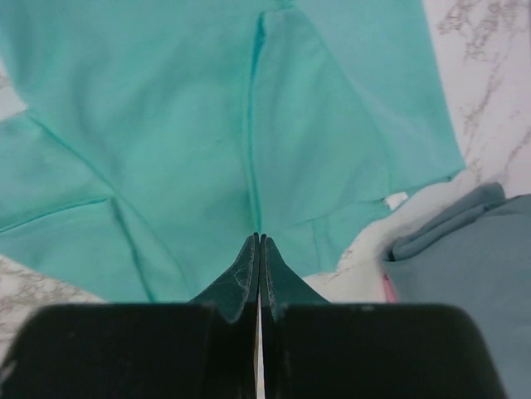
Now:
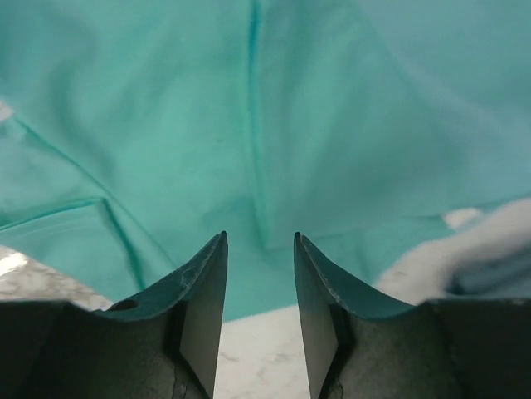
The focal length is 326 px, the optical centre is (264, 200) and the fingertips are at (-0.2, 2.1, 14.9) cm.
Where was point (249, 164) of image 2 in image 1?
[243, 161]
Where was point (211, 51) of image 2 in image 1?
[211, 64]
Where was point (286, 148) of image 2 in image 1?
[272, 148]
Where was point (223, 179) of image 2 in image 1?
[221, 174]
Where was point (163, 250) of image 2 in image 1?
[164, 245]
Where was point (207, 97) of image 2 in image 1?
[208, 103]
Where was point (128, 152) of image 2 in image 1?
[136, 150]
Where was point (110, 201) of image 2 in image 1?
[118, 199]
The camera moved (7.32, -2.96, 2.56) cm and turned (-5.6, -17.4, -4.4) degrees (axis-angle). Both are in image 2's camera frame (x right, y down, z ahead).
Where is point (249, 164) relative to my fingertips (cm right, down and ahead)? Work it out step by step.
Same point in image 1: (243, 161)
Lens distortion: small
Without the rotation = (243, 161) rotated by (5.6, 17.4, 4.4) degrees = (349, 129)
Disparity in x = 349 - 249 = 100 px
Pixels from centre = 349 - 264 = 85 px
Depth = (focal length * move right - pixels from centre * move ahead) / disparity = (326 * 7.32 - 85 * 2.56) / 100 = (2386.32 - 217.6) / 100 = 2168.72 / 100 = 21.7 cm
Right of the camera = (x - centre x) * depth / focal length = (249 - 264) * 21.7 / 326 = -1.0 cm
Down from the camera = (y - centre y) * depth / focal length = (164 - 200) * 21.7 / 326 = -2.4 cm
Offset = (right, down, depth) - fingertips = (-1.0, -2.4, 21.7) - (-0.2, 2.1, 14.9) = (-0.8, -4.5, 6.8) cm
If I closed now, would that point be between the fingertips? no
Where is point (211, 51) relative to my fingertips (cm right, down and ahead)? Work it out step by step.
Same point in image 1: (211, 64)
Lens distortion: small
Without the rotation = (211, 64) rotated by (5.6, 17.4, 4.4) degrees = (323, 24)
Disparity in x = 323 - 211 = 112 px
Pixels from centre = 323 - 264 = 59 px
Depth = (focal length * move right - pixels from centre * move ahead) / disparity = (326 * 7.32 - 59 * 2.56) / 112 = (2386.32 - 151.04) / 112 = 2235.28 / 112 = 20.0 cm
Right of the camera = (x - centre x) * depth / focal length = (211 - 264) * 20.0 / 326 = -3.3 cm
Down from the camera = (y - centre y) * depth / focal length = (51 - 200) * 20.0 / 326 = -9.1 cm
Offset = (right, down, depth) - fingertips = (-3.3, -9.1, 20.0) - (-0.2, 2.1, 14.9) = (-3.1, -11.2, 5.1) cm
If I closed now, would that point be between the fingertips? no
